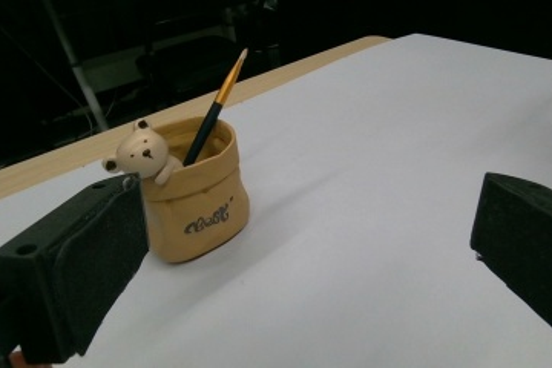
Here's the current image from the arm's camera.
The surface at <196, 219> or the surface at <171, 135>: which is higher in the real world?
surface at <171, 135>
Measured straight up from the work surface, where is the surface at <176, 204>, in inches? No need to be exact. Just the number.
2
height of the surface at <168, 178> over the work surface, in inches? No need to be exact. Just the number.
3
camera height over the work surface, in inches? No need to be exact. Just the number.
8
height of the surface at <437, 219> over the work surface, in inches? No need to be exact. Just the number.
0
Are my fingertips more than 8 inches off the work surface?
no
